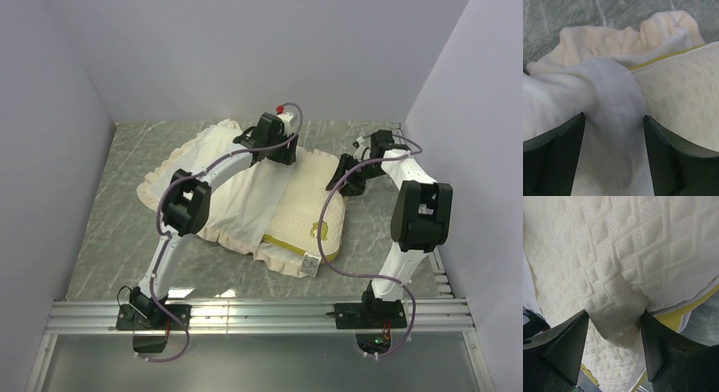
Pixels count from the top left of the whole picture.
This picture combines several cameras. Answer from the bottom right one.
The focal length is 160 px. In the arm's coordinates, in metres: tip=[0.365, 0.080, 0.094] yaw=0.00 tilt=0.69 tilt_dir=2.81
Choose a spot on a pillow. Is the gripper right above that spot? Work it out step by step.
Pillow: pixel (649, 249)
Spot straight below the gripper: (614, 312)
Gap right in the picture ≈ 0.027 m
Gap up in the picture ≈ 0.068 m
Picture right, in the arm's axes = (cos(yaw), sin(yaw)) = (cos(0.00), sin(0.00)) = (1.000, 0.000)
Picture up, in the arm's axes = (-sin(yaw), cos(yaw)) = (0.000, 1.000)
Move = gap right * picture right + gap up * picture up = 0.027 * (1.000, 0.000) + 0.068 * (0.000, 1.000) = (0.027, 0.068) m
Target = tip + move = (0.365, 0.080) + (0.027, 0.068) = (0.392, 0.148) m
Length of the move = sqrt(0.027^2 + 0.068^2) = 0.073 m
Lined up (within 0.02 m)? 0.073 >= 0.02, so no
